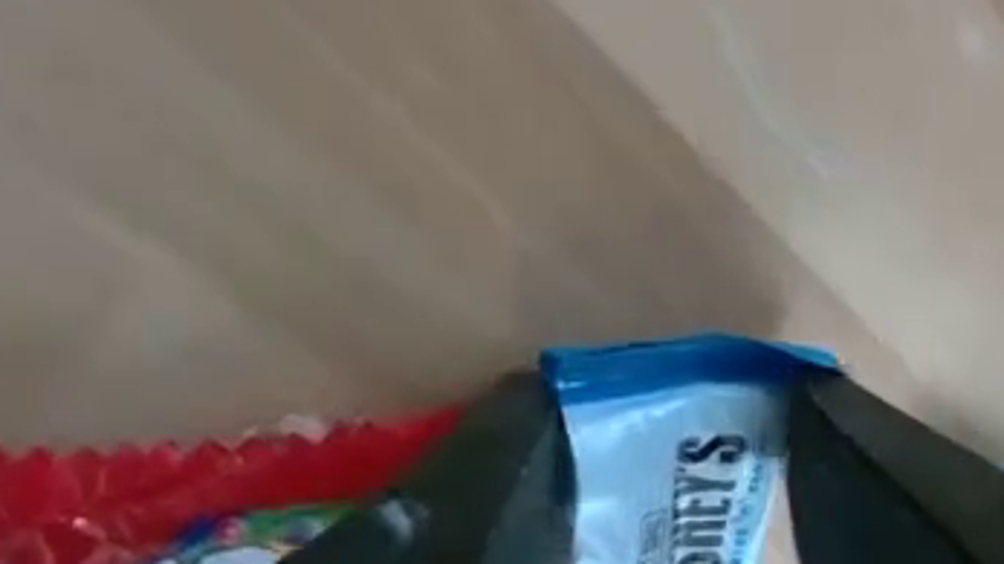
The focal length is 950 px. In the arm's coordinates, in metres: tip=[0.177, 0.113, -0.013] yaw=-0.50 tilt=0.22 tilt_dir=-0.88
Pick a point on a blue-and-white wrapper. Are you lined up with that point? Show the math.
Blue-and-white wrapper: at (672, 536)
Going straight down, the gripper lands at: (692, 415)
Gap right in the image ≈ -0.006 m
Gap up in the image ≈ -0.006 m
Image right, in the arm's axes = (cos(yaw), sin(yaw)) = (cos(-0.50), sin(-0.50)) = (0.878, -0.479)
Image up, in the arm's axes = (-sin(yaw), cos(yaw)) = (0.479, 0.878)
Move = gap right · image right + gap up · image up = -0.006 · (0.878, -0.479) + (-0.006) · (0.479, 0.878) = (-0.008, -0.002) m
Target = tip + move = (0.177, 0.113) + (-0.008, -0.002) = (0.169, 0.111) m
Distance to move = √((-0.008)² + (-0.002)²) = 0.008 m
Lined up (within 0.02 m)? 0.008 < 0.02, so yes
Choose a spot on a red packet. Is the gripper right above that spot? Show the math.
Red packet: at (117, 522)
Going straight down, the gripper lands at: (692, 415)
Gap right in the image ≈ -0.058 m
Gap up in the image ≈ 0.006 m (measured parallel to the ground, though from here the point appears below the landing spot)
Image right, in the arm's axes = (cos(yaw), sin(yaw)) = (cos(-0.50), sin(-0.50)) = (0.878, -0.479)
Image up, in the arm's axes = (-sin(yaw), cos(yaw)) = (0.479, 0.878)
Move = gap right · image right + gap up · image up = -0.058 · (0.878, -0.479) + 0.006 · (0.479, 0.878) = (-0.048, 0.033) m
Target = tip + move = (0.177, 0.113) + (-0.048, 0.033) = (0.129, 0.146) m
Distance to move = √((-0.048)² + 0.033²) = 0.058 m
Lined up (within 0.02 m)? 0.058 ≥ 0.02, so no
